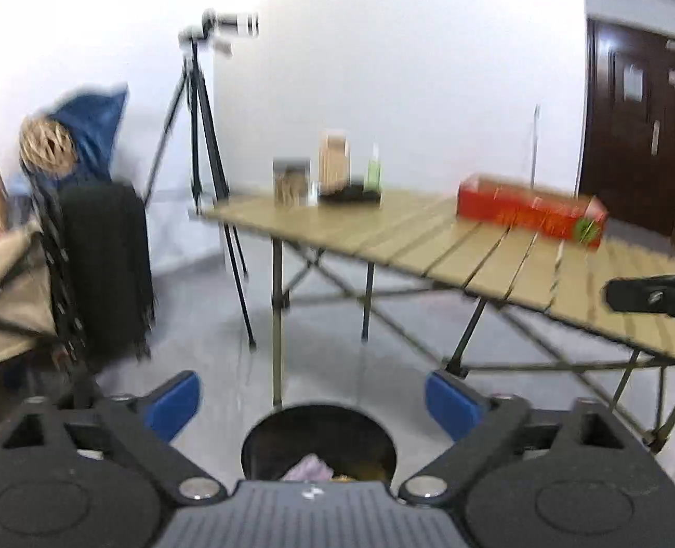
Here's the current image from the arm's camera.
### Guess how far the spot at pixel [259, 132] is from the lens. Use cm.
279.4cm, roughly.

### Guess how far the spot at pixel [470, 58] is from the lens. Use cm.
173.1cm, roughly.

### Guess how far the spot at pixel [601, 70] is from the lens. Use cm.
283.5cm, roughly.

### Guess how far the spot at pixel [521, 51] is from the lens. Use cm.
156.1cm, roughly.

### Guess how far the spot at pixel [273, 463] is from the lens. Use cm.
59.9cm, roughly.

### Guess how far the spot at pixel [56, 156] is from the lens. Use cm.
87.6cm, roughly.

